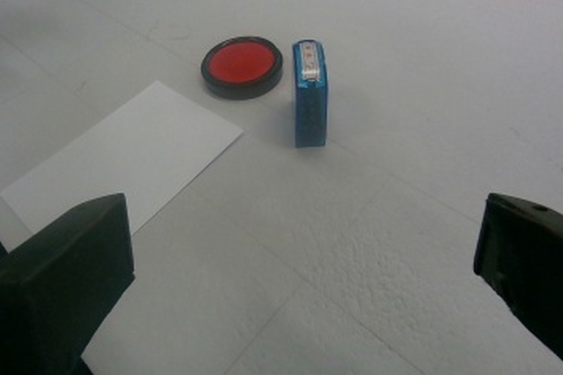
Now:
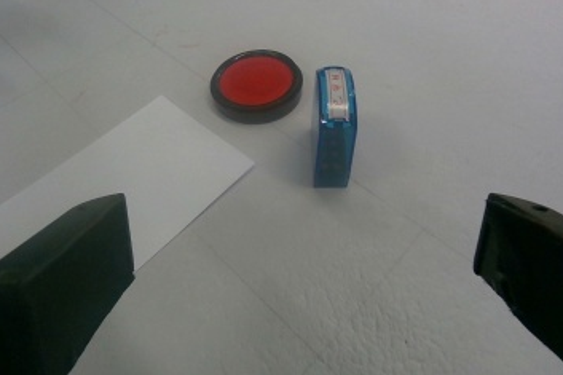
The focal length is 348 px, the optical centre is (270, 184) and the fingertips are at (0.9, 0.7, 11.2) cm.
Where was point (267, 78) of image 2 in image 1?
[251, 59]
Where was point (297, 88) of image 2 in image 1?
[278, 67]
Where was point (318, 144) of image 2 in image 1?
[296, 105]
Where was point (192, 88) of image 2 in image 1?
[184, 73]
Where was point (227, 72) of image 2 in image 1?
[215, 56]
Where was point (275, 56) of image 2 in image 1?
[257, 41]
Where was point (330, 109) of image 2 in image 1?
[304, 74]
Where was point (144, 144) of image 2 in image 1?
[144, 122]
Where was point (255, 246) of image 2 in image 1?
[248, 197]
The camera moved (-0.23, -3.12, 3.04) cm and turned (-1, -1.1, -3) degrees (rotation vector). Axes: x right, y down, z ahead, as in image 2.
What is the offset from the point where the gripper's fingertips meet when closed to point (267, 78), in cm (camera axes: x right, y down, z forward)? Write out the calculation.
In image 1: (251, 59)
Lens distortion: small
Without the rotation = (251, 59) rotated by (1, 1.1, 3) degrees = (264, 52)
Shift in y = 52 - 78 = -26 px
Pixels from centre = 52 - 184 = -132 px
Depth = (focal length × move down - pixels from centre × move ahead) / shift = (348 × (-3.12) - (-132) × 3.04) / (-26) = (-1085.76 - (-401.28)) / (-26) = -684.48 / (-26) = 26.3 cm
Right of the camera = (x - centre x) × depth / focal length = (267 - 270) × 26.3 / 348 = -0.2 cm
Down from the camera = (y - centre y) × depth / focal length = (78 - 184) × 26.3 / 348 = -8.0 cm
Offset = (right, down, depth) - fingertips = (-0.2, -8.0, 26.3) - (0.9, 0.7, 11.2) = (-1.1, -8.7, 15.1) cm
Between the fingers? no
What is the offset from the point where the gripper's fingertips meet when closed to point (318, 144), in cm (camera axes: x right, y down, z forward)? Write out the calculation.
In image 1: (296, 105)
Lens distortion: small
Without the rotation = (296, 105) rotated by (1, 1.1, 3) degrees = (307, 100)
Shift in y = 100 - 144 = -44 px
Pixels from centre = 100 - 184 = -84 px
Depth = (focal length × move down - pixels from centre × move ahead) / shift = (348 × (-3.12) - (-84) × 3.04) / (-44) = (-1085.76 - (-255.36)) / (-44) = -830.4 / (-44) = 18.9 cm
Right of the camera = (x - centre x) × depth / focal length = (318 - 270) × 18.9 / 348 = 2.6 cm
Down from the camera = (y - centre y) × depth / focal length = (144 - 184) × 18.9 / 348 = -2.2 cm
Offset = (right, down, depth) - fingertips = (2.6, -2.2, 18.9) - (0.9, 0.7, 11.2) = (1.7, -2.9, 7.7) cm
Between the fingers? no
